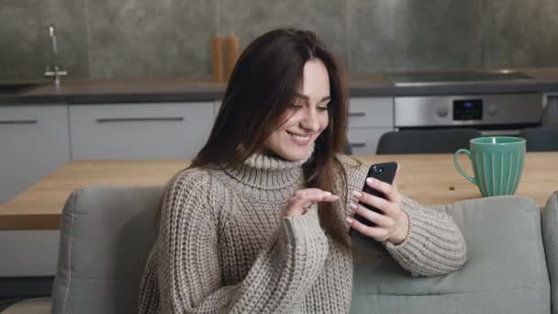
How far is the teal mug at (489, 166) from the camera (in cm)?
203.1
